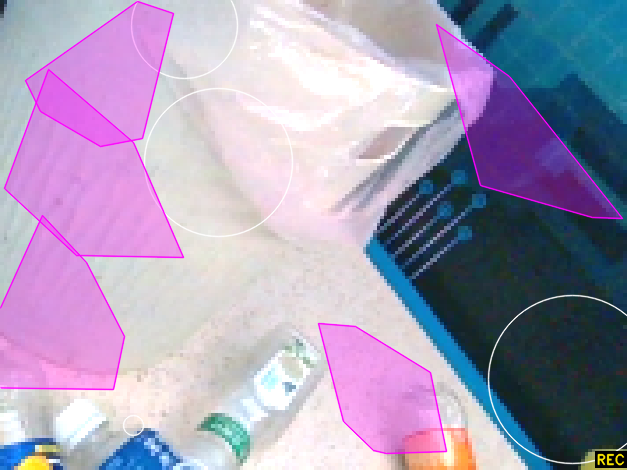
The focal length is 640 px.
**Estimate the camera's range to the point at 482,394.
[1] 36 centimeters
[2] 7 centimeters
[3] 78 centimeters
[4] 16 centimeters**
[3] 78 centimeters

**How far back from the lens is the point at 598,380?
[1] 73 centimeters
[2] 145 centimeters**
[1] 73 centimeters

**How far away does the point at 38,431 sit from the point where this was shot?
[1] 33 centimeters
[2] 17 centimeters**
[1] 33 centimeters

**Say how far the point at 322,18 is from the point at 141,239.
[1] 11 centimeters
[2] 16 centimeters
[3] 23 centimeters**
[2] 16 centimeters

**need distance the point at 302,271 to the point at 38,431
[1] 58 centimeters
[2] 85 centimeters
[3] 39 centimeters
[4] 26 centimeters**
[3] 39 centimeters

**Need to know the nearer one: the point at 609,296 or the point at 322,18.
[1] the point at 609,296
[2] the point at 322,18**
[2] the point at 322,18

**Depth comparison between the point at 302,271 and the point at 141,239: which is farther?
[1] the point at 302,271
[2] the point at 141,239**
[1] the point at 302,271

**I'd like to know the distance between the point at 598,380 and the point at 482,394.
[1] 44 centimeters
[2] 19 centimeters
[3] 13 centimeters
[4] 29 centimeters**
[3] 13 centimeters

